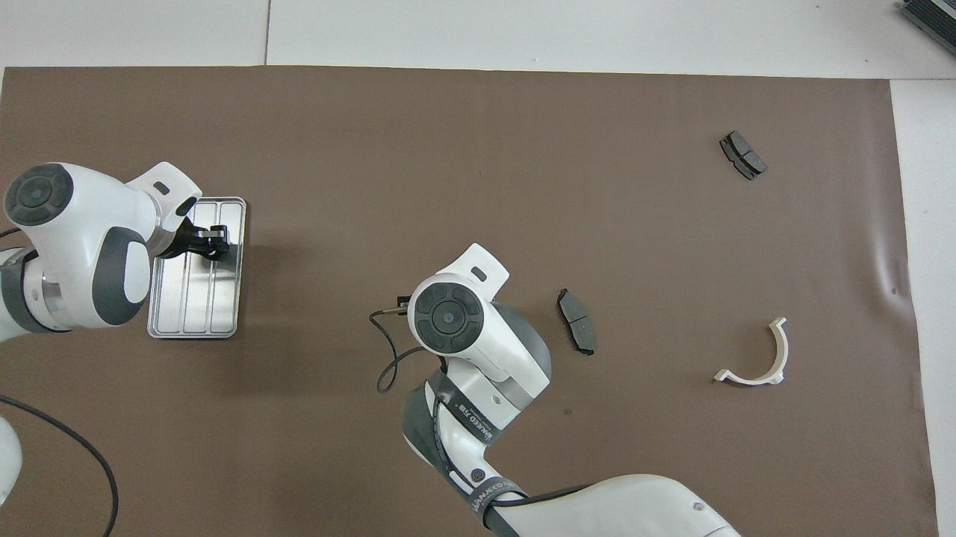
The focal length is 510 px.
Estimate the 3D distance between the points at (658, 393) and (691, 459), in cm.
11.7
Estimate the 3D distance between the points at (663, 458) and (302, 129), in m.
0.84
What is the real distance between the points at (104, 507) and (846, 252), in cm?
130.3
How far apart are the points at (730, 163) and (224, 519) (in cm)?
103.3
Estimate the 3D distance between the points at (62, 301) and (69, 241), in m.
0.07
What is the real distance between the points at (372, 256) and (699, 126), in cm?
62.9
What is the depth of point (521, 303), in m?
0.87
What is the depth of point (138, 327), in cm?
85.5
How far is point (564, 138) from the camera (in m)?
0.92
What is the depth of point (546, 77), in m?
0.93
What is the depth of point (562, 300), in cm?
86.3
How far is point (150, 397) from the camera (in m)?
0.84
